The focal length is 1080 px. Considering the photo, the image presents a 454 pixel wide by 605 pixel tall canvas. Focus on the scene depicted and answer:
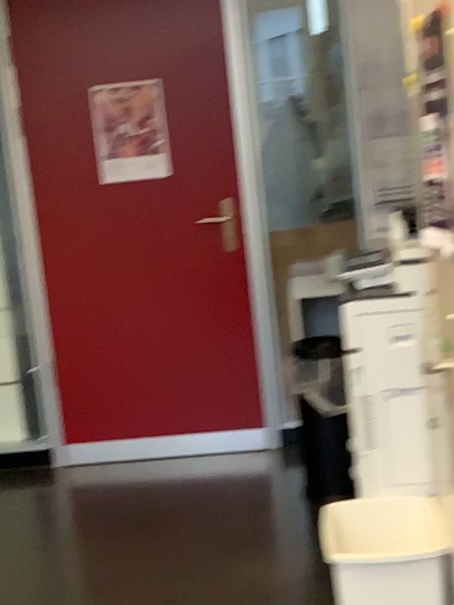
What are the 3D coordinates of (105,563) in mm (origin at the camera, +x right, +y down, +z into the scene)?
(-424, 907, 3784)

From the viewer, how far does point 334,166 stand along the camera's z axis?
4.75 meters

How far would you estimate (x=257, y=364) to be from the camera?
4.81 metres

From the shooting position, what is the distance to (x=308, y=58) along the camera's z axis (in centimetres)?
464

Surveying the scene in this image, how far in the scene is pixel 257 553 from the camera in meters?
3.73

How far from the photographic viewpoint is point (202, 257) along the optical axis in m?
4.74

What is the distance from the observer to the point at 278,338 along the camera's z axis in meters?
4.81

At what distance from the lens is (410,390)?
3190mm

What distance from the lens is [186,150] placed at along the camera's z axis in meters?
4.67

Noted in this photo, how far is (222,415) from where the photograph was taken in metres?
4.88
